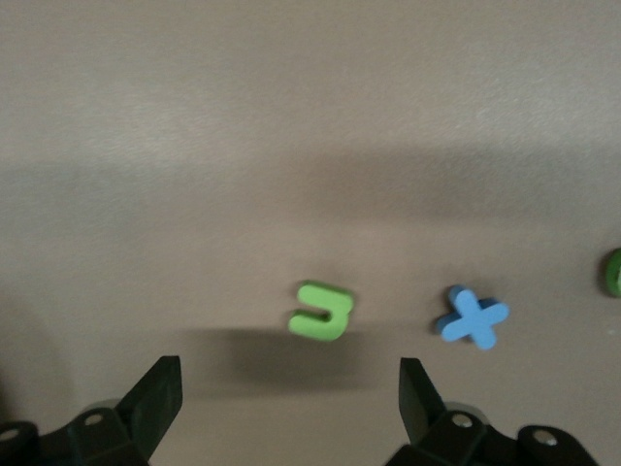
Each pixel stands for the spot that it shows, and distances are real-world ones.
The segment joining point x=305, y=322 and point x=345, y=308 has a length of 1.9 cm.
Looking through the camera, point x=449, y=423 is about 10.4 cm away.
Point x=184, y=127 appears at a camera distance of 15.5 cm.
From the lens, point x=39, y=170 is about 16.0 cm away.
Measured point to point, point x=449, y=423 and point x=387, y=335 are 6.9 cm apart.
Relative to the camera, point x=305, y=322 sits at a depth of 16.3 cm.
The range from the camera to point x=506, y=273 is 16.5 cm.
